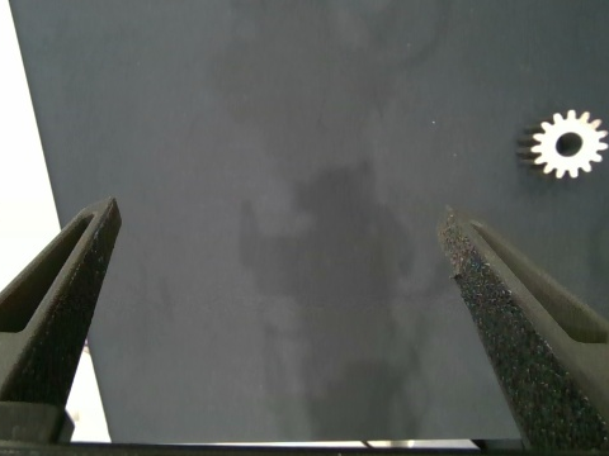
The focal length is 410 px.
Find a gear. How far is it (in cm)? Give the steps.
Position in the image: (567, 128)
Edge pixels: (569, 110), (569, 174)
Span in the image = 174 − 110 = 64 px
Physical span ≈ 4.0 cm
Distance from the camera = focal length × physical span ÷ span in the image = 410 × 4.0 ÷ 64 = 25.6 cm
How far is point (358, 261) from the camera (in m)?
0.33
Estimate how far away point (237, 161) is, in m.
0.34
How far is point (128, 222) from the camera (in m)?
0.36
